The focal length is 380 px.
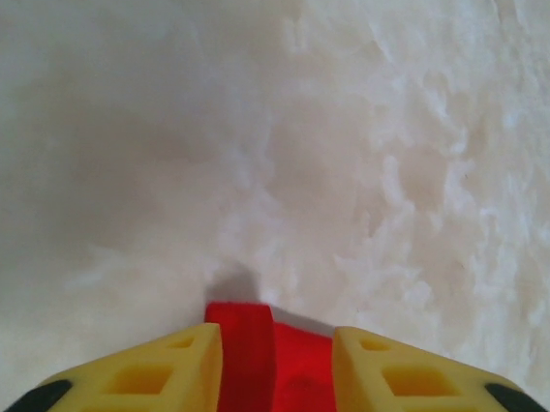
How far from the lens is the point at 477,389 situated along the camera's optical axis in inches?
2.48

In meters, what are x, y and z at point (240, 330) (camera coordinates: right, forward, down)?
(-0.012, 0.132, 0.043)

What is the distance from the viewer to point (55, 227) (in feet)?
0.36

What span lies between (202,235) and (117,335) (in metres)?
0.04

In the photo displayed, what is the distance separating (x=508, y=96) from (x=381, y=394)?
9.78 inches

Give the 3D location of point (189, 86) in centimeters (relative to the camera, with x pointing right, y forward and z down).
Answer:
(-2.9, 13.1, -4.1)

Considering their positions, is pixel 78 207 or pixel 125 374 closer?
pixel 125 374

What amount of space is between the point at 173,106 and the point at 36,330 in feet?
0.26

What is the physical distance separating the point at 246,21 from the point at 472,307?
0.642ft

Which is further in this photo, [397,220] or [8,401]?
[397,220]

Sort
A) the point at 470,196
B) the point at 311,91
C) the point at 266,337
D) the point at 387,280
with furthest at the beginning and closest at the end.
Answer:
the point at 470,196, the point at 387,280, the point at 311,91, the point at 266,337

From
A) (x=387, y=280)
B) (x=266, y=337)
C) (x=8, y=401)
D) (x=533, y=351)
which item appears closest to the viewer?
(x=8, y=401)

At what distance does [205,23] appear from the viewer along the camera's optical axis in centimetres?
13.4

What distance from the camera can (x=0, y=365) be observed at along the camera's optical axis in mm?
102

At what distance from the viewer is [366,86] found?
0.18m

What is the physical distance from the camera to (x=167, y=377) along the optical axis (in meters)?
0.07

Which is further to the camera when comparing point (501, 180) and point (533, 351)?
point (533, 351)

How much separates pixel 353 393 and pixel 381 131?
0.441 ft

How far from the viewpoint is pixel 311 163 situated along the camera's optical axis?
0.16 metres

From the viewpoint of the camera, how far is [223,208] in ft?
0.45

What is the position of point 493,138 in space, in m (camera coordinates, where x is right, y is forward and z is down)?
(0.135, 0.234, -0.042)

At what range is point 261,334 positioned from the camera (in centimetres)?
13.4

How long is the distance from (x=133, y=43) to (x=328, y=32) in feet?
0.28
